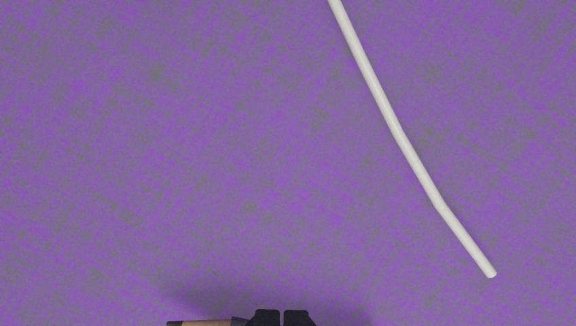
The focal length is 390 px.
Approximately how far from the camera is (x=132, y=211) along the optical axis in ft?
0.639

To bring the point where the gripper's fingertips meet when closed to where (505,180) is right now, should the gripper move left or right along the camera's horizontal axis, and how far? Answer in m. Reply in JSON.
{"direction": "right", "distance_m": 0.114}

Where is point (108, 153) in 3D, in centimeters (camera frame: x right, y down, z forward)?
(-8.9, -0.5, 19.1)

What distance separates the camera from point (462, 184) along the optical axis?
0.201 m

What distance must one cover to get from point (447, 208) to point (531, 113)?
0.214 feet

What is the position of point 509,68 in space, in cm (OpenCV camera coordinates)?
(11.2, -4.8, 19.5)

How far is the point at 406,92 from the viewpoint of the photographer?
19.4cm

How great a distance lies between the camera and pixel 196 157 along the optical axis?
7.61 inches

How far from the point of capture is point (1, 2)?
18.2cm

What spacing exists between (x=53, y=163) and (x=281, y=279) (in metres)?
0.128

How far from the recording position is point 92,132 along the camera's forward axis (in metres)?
0.190

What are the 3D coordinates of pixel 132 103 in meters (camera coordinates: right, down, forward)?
(-0.076, -0.029, 0.189)

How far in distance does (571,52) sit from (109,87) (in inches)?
9.08

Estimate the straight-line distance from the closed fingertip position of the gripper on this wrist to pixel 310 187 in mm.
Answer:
97

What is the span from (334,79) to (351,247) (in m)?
0.086

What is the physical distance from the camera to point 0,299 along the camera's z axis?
197mm

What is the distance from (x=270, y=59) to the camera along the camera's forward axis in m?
0.190

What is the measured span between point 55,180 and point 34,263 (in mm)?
44

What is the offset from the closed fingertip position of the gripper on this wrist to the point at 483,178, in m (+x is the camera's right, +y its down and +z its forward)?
(0.103, -0.036, 0.094)

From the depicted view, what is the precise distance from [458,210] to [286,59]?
4.65 inches

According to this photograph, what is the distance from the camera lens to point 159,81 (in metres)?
0.189
